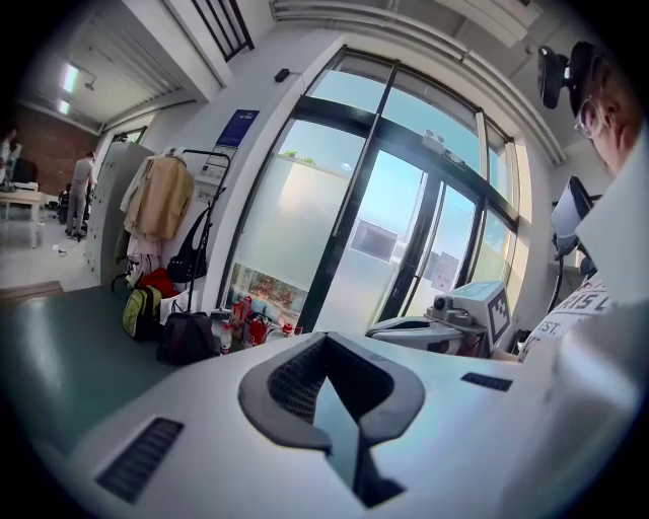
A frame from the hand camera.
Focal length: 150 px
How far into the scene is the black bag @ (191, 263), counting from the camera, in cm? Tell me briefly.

Close to 93 cm.

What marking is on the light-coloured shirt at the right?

It has dark printed lettering on it.

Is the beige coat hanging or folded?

hanging

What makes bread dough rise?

yeast

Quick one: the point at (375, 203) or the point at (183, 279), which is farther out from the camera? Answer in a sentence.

The point at (375, 203) is the more distant one.

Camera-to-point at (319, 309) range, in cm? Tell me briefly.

150 cm from the camera.

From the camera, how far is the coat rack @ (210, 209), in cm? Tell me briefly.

95 cm, roughly.

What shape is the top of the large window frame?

It looks curved, like an arch, in this wide-angle view.

